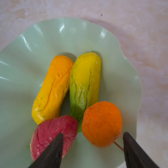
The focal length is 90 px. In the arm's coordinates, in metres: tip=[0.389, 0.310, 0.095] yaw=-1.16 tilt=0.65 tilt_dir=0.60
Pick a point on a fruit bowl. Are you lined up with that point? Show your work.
Fruit bowl: at (60, 29)
Spot straight below the gripper: (92, 135)
Offset right in the picture ≈ -0.054 m
Offset up in the picture ≈ 0.140 m
Picture right, in the arm's axes = (cos(yaw), sin(yaw)) = (cos(-1.16), sin(-1.16)) = (0.399, -0.917)
Picture up, in the arm's axes = (-sin(yaw), cos(yaw)) = (0.917, 0.399)
Move = offset right × picture right + offset up × picture up = -0.054 × (0.399, -0.917) + 0.140 × (0.917, 0.399) = (0.107, 0.105) m
New position = tip + move = (0.389, 0.310) + (0.107, 0.105) = (0.496, 0.415) m
Length of the move = √(0.107² + 0.105²) = 0.150 m
Lined up (within 0.02 m)? 0.150 ≥ 0.02, so no
